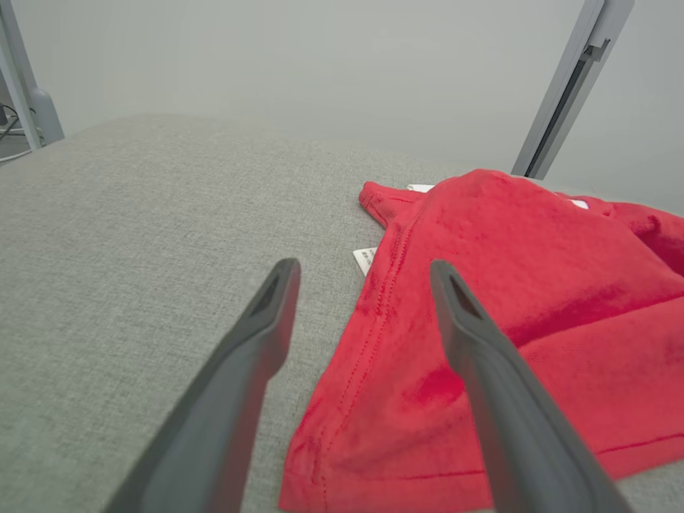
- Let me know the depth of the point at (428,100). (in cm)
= 61.1
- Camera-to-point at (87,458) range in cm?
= 13.2
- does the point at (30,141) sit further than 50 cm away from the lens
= Yep
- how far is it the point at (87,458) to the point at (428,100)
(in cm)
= 64.7
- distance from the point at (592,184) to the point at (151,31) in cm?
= 89.0
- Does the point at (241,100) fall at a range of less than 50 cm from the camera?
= Nope
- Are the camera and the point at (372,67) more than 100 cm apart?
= Nope
